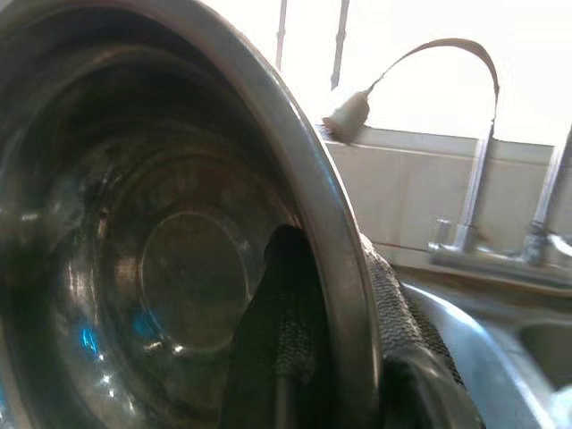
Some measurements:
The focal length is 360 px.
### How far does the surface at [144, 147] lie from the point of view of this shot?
~0.126 m.

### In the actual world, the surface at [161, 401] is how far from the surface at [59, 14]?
~0.124 m.

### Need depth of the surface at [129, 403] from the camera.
~0.132 m.

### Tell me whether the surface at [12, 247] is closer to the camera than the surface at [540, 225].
Yes.

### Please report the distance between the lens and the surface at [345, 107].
~0.363 m.

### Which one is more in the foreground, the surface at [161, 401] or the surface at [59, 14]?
The surface at [59, 14].

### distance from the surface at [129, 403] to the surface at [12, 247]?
~0.070 m.

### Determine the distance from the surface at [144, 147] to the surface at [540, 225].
~0.493 m.

